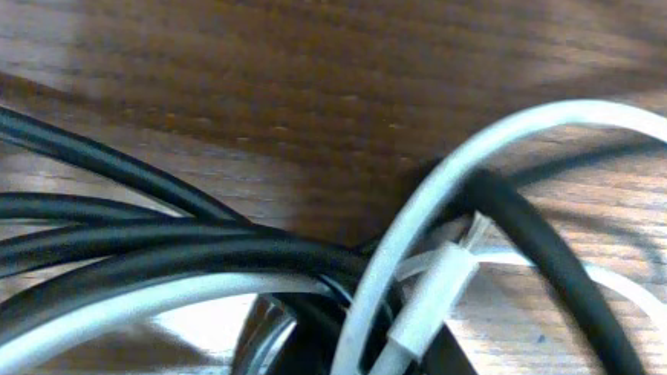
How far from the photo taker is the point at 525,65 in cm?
7.6

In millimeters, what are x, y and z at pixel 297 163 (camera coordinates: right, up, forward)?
(-6, 4, 83)

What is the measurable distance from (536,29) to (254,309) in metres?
0.071

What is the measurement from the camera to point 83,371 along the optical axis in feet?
0.343

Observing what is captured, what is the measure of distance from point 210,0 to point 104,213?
36 mm

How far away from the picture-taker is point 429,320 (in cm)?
7.7

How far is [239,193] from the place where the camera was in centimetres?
8.5

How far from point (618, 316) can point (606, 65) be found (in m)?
0.063

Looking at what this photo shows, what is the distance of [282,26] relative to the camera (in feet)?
0.231

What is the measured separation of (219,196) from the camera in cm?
8.5

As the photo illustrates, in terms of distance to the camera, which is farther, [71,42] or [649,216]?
[649,216]

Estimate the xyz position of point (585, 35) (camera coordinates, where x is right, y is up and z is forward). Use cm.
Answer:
(3.9, 2.4, 7.4)

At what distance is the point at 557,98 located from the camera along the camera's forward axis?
7.9cm

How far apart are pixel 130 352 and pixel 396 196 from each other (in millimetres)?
61

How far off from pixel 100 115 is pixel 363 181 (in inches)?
1.65

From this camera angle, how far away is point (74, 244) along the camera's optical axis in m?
0.078

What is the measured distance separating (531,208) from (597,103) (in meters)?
0.022

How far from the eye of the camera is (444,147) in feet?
0.273

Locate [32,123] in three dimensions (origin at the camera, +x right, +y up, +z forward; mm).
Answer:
(-43, 9, 74)
